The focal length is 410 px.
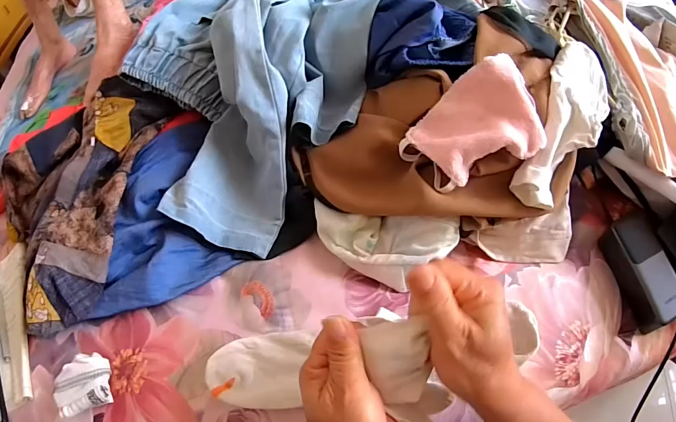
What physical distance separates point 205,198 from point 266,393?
0.709 ft

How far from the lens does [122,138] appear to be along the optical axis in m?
0.45

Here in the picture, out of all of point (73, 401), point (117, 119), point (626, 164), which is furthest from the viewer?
point (117, 119)

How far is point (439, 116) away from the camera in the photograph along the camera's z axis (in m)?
0.37

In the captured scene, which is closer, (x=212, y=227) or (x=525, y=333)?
(x=525, y=333)

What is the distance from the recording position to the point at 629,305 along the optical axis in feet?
1.19

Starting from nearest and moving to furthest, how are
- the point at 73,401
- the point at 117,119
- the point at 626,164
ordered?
1. the point at 73,401
2. the point at 626,164
3. the point at 117,119

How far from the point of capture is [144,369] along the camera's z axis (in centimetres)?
37.0

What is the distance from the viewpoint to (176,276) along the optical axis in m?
0.42

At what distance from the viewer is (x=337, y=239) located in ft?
1.36

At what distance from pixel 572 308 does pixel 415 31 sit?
32.9 cm

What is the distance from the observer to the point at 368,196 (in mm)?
392

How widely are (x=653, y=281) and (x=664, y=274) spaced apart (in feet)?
0.07

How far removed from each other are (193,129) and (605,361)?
21.71 inches

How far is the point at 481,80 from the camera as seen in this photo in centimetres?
34.7

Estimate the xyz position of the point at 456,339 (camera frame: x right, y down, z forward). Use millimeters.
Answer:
(74, 79, 235)

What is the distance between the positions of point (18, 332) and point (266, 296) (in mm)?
350

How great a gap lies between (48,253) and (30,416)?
21.1cm

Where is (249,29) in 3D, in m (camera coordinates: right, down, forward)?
(-0.093, -0.197, 0.399)

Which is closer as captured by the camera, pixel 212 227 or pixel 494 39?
pixel 494 39

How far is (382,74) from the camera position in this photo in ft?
1.39

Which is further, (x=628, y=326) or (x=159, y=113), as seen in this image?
(x=159, y=113)

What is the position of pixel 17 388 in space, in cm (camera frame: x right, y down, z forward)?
(-39.6, 21.1, 34.7)
